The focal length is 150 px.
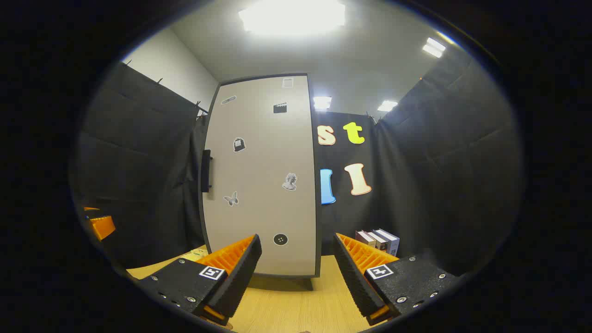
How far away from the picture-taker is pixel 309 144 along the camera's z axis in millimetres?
416

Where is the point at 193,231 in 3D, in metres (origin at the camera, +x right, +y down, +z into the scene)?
(-0.843, 0.566, 0.893)

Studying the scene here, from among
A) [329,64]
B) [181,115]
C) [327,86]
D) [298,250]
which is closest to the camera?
[298,250]

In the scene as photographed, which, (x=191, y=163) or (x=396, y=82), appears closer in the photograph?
(x=191, y=163)

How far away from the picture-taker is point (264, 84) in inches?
18.13

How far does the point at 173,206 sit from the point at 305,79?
52.99 inches

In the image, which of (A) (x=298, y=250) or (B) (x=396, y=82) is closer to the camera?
(A) (x=298, y=250)

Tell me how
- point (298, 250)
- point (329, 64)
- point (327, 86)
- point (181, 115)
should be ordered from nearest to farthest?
point (298, 250) < point (181, 115) < point (329, 64) < point (327, 86)

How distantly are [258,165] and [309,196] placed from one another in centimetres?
17.4

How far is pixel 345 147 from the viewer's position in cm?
125.1

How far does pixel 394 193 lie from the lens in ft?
2.848

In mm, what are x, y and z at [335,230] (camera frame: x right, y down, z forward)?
(306, 538, 1061)

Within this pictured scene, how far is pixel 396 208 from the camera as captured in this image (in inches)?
32.09

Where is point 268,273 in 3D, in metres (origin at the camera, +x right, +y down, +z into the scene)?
(-0.096, 0.391, 0.378)

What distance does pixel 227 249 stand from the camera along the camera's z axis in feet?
0.340

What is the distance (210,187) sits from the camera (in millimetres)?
421

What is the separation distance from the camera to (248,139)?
433 millimetres

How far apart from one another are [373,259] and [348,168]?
3.732 ft

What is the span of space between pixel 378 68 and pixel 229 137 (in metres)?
2.491

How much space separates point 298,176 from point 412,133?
935mm

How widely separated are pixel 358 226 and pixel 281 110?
103.1cm

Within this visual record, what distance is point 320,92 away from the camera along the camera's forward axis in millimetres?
2418

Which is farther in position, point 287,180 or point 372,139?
point 372,139
